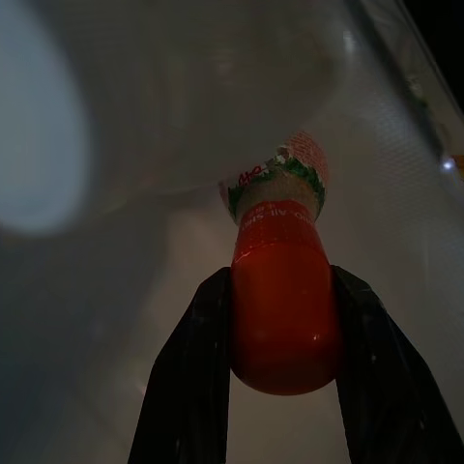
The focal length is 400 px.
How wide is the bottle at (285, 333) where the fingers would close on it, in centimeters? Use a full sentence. The width of the bottle at (285, 333) is 2.4 centimeters.
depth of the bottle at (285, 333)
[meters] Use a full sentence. The depth of the bottle at (285, 333) is 0.079 meters.
